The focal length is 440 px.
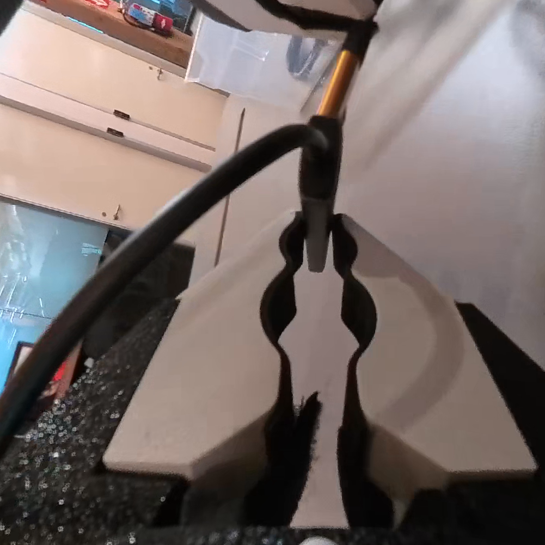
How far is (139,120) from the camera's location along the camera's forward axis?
15.503ft

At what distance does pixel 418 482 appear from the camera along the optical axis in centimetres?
6.5

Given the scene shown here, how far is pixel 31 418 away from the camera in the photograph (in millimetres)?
1662

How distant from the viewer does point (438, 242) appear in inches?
6.97

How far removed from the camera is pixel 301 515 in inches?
8.85

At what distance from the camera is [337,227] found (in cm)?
12.3

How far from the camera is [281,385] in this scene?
76 mm

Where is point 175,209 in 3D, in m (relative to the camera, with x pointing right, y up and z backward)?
(-0.015, 0.010, -0.072)

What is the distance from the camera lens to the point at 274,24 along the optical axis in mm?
154

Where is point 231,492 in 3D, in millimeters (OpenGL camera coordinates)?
(-6, -35, -71)

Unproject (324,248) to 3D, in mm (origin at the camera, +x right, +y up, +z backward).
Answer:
(17, 7, -132)

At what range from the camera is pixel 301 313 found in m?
0.29
